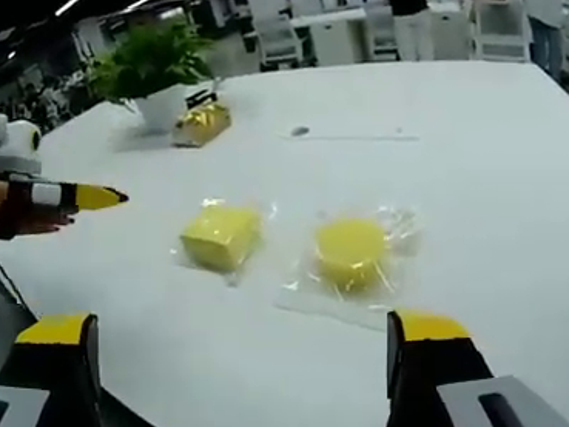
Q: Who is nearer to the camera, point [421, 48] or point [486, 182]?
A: point [486, 182]
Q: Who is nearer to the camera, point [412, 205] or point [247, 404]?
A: point [247, 404]
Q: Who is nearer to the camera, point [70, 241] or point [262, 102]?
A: point [70, 241]
